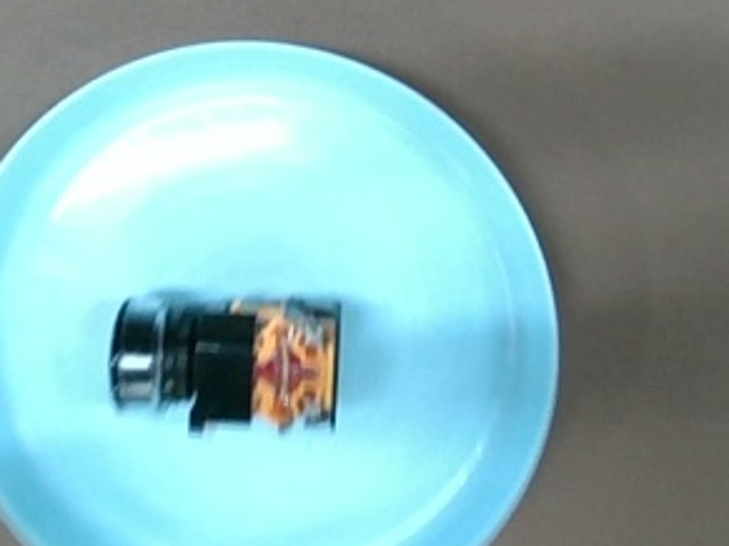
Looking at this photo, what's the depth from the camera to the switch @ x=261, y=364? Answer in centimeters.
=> 28.3
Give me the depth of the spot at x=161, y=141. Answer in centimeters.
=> 29.2
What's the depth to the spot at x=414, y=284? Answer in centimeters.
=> 29.9
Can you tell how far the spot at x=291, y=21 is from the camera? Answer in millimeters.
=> 294
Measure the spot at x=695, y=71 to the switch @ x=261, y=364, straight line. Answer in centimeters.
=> 15.7
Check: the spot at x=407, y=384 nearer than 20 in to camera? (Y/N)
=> Y
